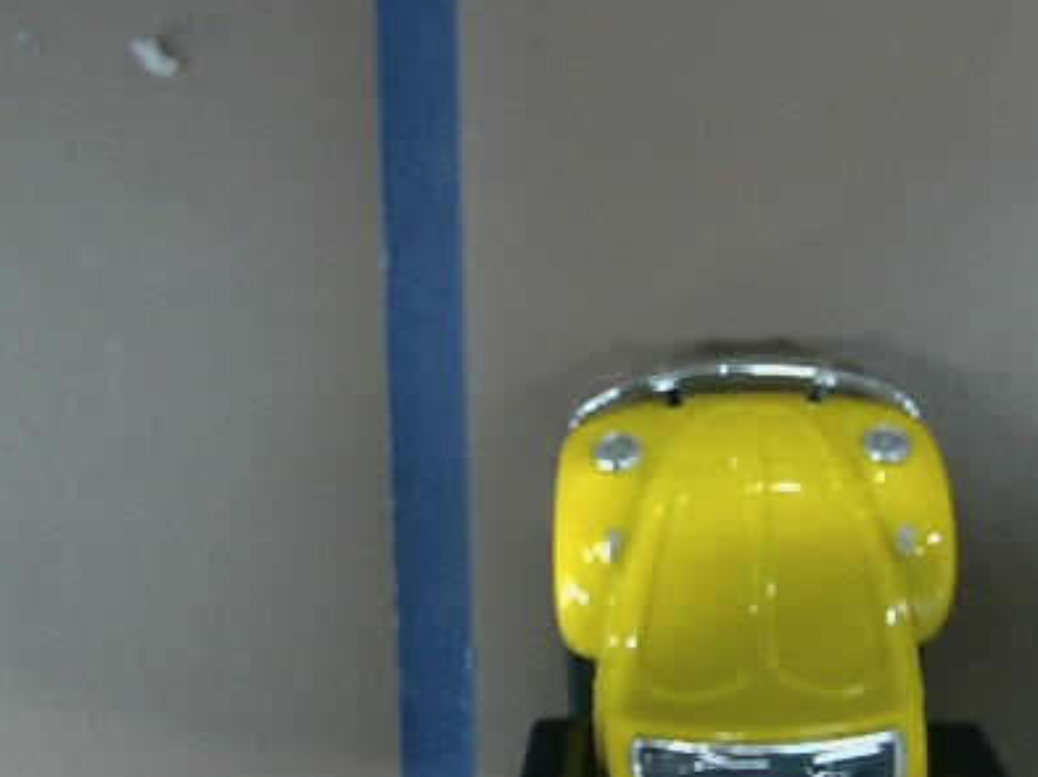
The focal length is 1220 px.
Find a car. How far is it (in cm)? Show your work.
Position in the image: (754, 535)
Edge pixels: (592, 672), (920, 672)
Span in the image = 920 − 592 = 328 px
Real span ≈ 3.6 cm
Depth = focal length × real span / span in the image = 1220 × 3.6 / 328 = 13.4 cm
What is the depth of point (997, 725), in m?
0.17
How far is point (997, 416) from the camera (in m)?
0.16
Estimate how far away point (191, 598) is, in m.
0.16
